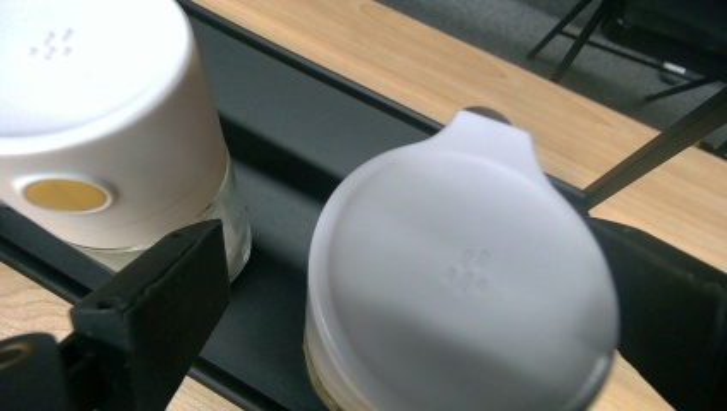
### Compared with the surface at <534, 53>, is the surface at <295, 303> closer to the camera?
yes

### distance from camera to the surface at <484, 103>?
approx. 13.2 inches

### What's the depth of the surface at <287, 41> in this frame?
approx. 12.8 inches

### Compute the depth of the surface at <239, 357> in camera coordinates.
approx. 8.0 inches

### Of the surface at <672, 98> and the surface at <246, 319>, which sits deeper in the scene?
the surface at <672, 98>

